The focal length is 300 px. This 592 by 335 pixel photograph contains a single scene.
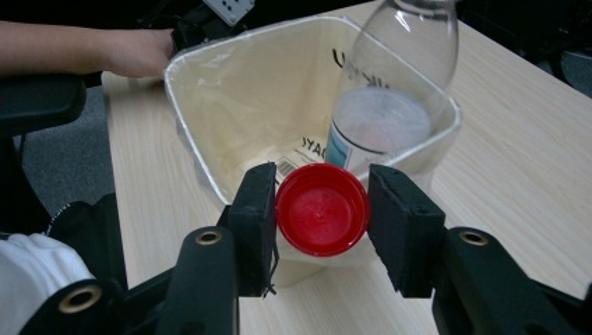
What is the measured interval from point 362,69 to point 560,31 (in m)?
1.890

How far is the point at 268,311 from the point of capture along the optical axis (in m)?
0.248

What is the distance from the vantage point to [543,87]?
424mm

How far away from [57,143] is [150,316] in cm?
146.8

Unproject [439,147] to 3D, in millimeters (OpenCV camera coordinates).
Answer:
(83, -11, 175)

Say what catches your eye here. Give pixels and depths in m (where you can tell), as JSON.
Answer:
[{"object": "red bottle cap", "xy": [323, 208], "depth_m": 0.099}, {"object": "cream plastic tub", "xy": [208, 105], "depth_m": 0.255}, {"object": "clear plastic bottle", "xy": [391, 91]}]

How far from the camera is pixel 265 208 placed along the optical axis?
77mm

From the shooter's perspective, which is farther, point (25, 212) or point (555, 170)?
point (25, 212)

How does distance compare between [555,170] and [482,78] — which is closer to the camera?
[555,170]

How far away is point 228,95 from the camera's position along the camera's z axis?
0.264 m

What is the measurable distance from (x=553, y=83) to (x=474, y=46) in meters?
0.124

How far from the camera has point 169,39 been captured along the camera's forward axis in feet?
1.204

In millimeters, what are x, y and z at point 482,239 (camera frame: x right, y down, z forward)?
(42, 16, 68)

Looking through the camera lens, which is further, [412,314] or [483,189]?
[483,189]

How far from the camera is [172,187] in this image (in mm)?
324

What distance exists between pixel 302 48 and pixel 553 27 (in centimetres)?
172.8

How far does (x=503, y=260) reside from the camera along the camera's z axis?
0.061 m

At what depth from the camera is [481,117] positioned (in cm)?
38.7
